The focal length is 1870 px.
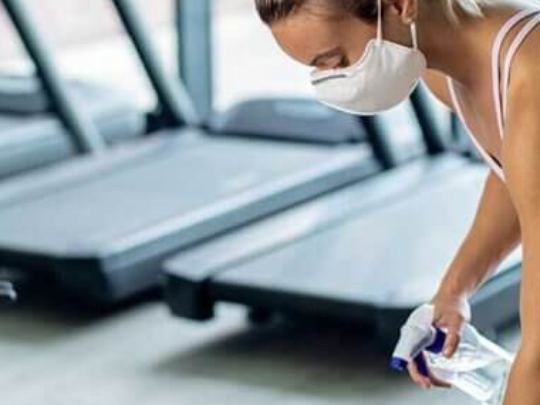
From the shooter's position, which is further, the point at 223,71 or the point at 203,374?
the point at 223,71

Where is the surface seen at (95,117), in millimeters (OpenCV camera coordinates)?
(-618, -303, 6615)

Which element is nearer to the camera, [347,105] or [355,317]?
[347,105]

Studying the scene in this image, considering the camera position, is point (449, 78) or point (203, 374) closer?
point (449, 78)

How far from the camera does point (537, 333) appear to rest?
80.8 inches

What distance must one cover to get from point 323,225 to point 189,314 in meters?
0.61

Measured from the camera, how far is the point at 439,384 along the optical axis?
8.49 ft

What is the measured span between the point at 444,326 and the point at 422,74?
1.53 feet

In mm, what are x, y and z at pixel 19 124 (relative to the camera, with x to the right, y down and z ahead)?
(-883, -275, 6550)

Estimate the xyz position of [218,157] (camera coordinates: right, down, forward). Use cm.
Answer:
(-17, -15, 612)

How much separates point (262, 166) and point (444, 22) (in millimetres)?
3796

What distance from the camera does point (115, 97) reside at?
6770 millimetres

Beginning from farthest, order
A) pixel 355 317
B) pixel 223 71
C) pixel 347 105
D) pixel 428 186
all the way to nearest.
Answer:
pixel 223 71 > pixel 428 186 > pixel 355 317 > pixel 347 105

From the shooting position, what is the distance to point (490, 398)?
2808 millimetres

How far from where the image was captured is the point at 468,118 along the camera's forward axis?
2.30m

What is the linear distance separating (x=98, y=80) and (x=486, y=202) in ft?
15.4

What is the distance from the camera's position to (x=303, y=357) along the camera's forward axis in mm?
4862

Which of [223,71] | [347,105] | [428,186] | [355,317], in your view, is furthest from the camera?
[223,71]

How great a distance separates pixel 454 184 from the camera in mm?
5685

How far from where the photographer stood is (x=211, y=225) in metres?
5.42

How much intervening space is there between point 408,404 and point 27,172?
229 centimetres

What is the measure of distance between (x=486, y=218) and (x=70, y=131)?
395 cm

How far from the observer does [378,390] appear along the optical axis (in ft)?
15.0
